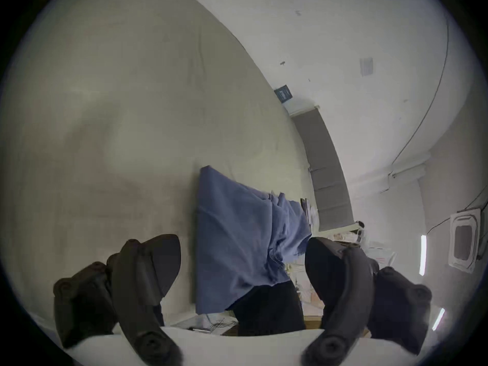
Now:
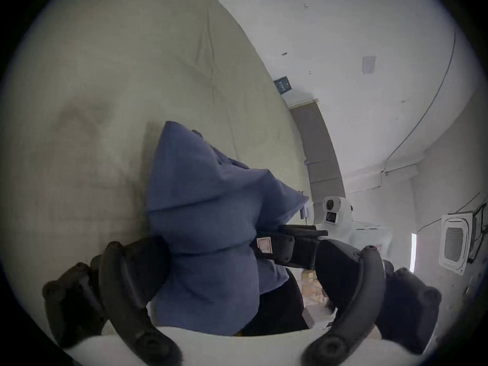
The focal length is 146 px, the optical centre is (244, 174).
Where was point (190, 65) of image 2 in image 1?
[184, 90]
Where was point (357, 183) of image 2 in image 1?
[364, 187]
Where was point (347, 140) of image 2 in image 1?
[352, 145]
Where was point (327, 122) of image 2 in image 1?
[330, 128]
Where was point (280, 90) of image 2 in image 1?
[281, 99]
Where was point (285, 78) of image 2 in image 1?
[285, 86]
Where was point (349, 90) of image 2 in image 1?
[349, 94]
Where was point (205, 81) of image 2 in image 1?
[199, 102]
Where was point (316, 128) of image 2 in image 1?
[318, 135]
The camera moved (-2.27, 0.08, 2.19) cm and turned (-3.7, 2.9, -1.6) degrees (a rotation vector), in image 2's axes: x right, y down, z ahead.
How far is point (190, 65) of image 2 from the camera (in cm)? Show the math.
Same point in image 1: (184, 90)
Lens distortion: too large to triangulate
Estimated depth ≈ 13.7 cm
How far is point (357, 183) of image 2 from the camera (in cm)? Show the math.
Same point in image 1: (364, 187)
Lens distortion: too large to triangulate
Estimated depth ≈ 455.6 cm
